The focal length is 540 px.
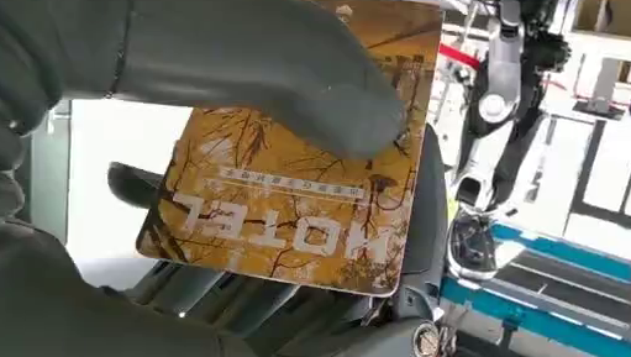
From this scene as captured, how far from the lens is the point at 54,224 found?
11.030ft

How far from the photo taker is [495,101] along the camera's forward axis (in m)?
1.584

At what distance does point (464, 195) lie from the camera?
5.489 feet

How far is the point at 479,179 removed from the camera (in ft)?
5.405

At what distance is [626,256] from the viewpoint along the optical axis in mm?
6645

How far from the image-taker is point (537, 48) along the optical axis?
5.449 ft

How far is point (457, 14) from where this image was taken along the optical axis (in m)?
6.499

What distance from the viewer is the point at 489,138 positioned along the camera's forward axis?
1.624 metres

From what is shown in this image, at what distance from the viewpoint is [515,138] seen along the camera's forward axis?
1698 millimetres
